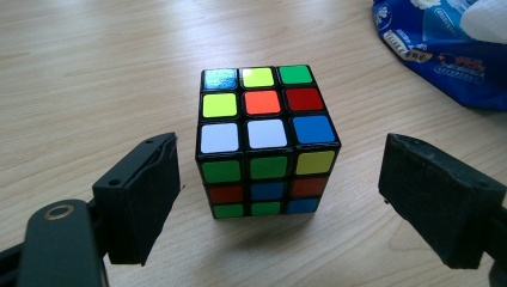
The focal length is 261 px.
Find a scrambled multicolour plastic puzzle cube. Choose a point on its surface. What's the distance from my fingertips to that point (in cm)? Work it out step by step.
Where the fingertips would meet: at (276, 148), depth ≈ 11.2 cm
Scrambled multicolour plastic puzzle cube: at (267, 140), depth ≈ 9.2 cm
Ahead = object depth − fingertip depth = 9.2 − 11.2 = -2.0 cm
Right of the fingertips ≈ -0.5 cm
Down from the fingertips ≈ -0.3 cm
Straight-line distance = √(ahead² + right² + down²) = √((-2.0)² + (-0.5)² + (-0.3)²) = 2.1 cm
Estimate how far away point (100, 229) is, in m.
0.07
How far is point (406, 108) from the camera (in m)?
0.20
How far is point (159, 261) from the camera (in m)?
0.13
